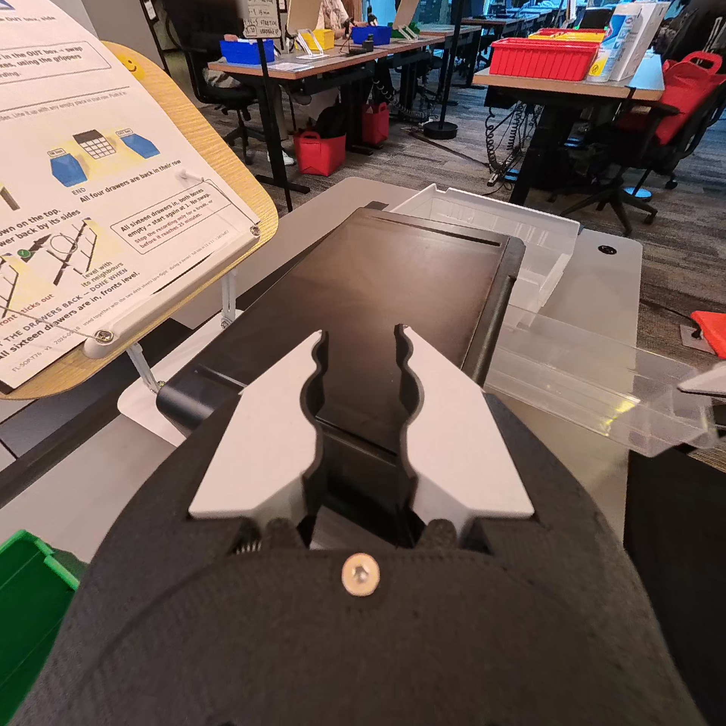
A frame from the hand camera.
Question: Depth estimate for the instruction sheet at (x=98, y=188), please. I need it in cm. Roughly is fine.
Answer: 28

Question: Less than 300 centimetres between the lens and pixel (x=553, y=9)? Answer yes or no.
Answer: No.

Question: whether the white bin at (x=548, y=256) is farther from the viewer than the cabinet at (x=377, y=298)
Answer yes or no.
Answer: Yes.

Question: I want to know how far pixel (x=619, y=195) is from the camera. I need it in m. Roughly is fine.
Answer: 2.04

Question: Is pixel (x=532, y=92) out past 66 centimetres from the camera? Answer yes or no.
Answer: Yes.

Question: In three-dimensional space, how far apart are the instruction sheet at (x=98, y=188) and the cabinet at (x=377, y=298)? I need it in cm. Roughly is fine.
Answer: 28

